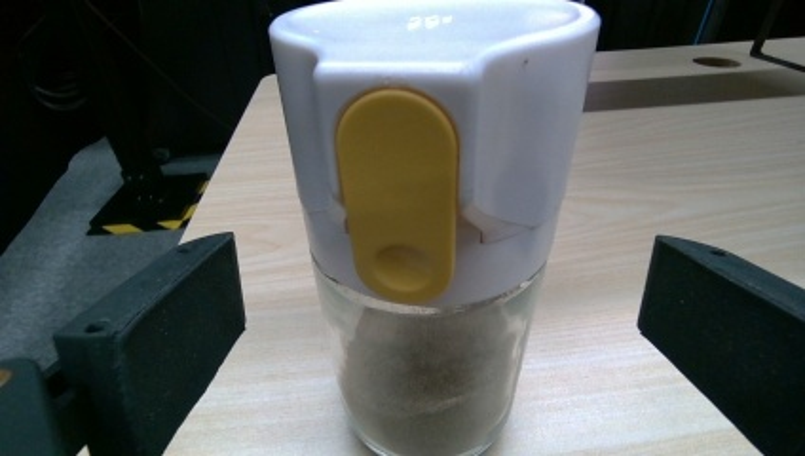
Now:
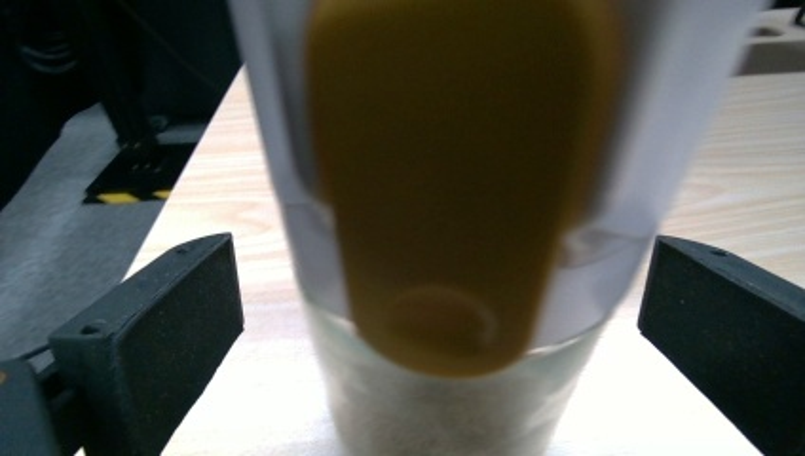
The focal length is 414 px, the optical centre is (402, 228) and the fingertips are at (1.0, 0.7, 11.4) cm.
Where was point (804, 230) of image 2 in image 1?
[751, 236]
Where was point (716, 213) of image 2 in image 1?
[672, 224]
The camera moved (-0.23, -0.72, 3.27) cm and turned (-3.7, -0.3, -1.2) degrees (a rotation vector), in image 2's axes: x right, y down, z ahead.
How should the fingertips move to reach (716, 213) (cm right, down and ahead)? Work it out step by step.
In image 1: (672, 224)
Lens distortion: small
Without the rotation = (672, 224) rotated by (3.7, 0.3, 1.2) degrees = (676, 203)
Shift in x = 676 - 716 = -40 px
Pixels from centre = 676 - 402 = 274 px
Depth = (focal length * move right - pixels from centre * move ahead) / shift = (414 * (-0.23) - 274 * 3.27) / (-40) = (-95.22 - 895.98) / (-40) = -991.2 / (-40) = 24.8 cm
Right of the camera: about 19.0 cm
Down from the camera: about -0.9 cm
Offset = (right, down, depth) - fingertips = (19.0, -0.9, 24.8) - (1.0, 0.7, 11.4) = (18.0, -1.6, 13.4) cm
Between the fingers? no
